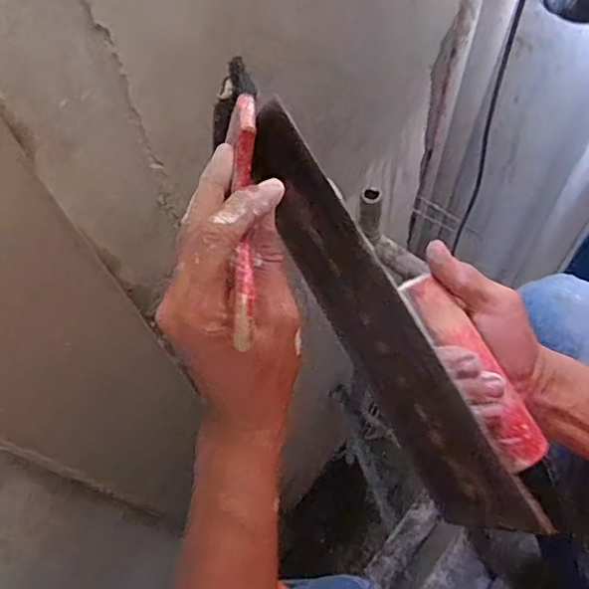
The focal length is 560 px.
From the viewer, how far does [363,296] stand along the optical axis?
35.4 centimetres

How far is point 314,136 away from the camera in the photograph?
3.218 ft

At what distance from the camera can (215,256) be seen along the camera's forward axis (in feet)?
0.916

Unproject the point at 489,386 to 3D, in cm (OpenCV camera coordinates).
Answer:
(12.3, 5.8, 35.5)

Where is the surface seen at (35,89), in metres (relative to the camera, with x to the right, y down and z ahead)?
(-0.190, -0.151, 0.414)

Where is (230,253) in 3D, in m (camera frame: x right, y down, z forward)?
(-0.032, -0.021, 0.280)

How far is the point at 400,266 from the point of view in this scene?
983mm

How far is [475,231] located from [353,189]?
87.8 centimetres

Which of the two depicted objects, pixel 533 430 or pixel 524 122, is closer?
pixel 533 430

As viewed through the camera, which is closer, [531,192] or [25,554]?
[25,554]

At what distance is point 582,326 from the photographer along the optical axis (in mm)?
484

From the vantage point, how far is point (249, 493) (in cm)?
31.9

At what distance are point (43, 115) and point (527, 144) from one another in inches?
57.77

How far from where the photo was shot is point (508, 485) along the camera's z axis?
32.6 centimetres

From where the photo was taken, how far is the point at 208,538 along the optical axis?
306mm

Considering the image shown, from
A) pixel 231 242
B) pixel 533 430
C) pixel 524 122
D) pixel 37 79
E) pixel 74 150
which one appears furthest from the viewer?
pixel 524 122

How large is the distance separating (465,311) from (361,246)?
0.098m

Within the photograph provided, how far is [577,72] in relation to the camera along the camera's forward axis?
1396mm

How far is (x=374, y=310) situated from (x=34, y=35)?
0.986 ft

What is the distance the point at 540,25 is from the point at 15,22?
4.186 feet

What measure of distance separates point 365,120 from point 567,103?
29.97 inches

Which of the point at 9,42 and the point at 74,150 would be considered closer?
the point at 9,42

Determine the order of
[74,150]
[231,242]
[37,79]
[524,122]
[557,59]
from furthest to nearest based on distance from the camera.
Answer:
[524,122] > [557,59] > [74,150] > [37,79] > [231,242]
